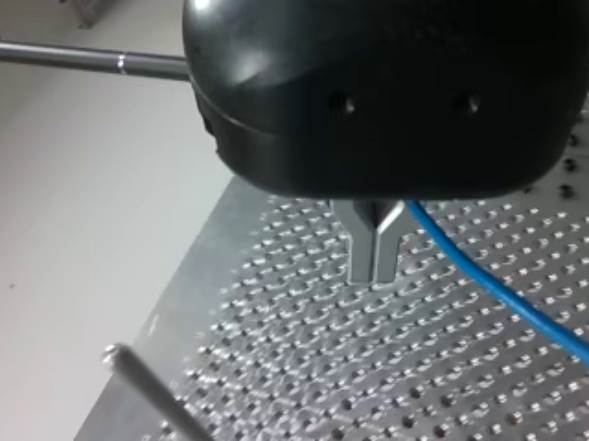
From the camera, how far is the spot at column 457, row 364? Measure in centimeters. 36.0 cm.
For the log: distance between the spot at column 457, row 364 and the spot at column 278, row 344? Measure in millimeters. 124 mm.
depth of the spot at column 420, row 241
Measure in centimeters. 43.0 cm.
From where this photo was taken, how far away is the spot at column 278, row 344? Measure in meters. 0.397 m.
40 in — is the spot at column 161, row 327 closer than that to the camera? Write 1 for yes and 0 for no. 1
